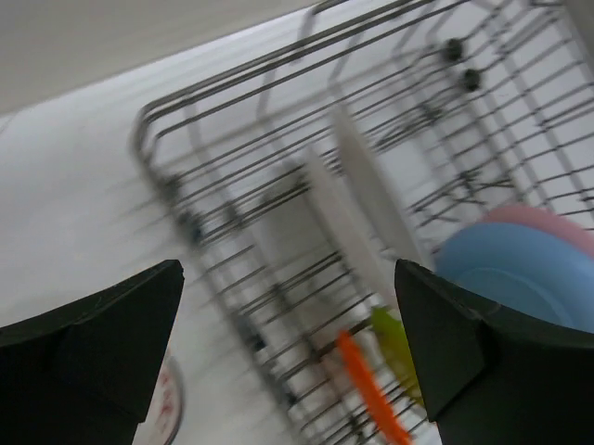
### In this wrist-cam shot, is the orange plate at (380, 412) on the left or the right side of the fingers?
Right, no doubt.

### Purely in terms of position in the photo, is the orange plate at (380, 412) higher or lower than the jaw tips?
The orange plate at (380, 412) is lower in the photo.

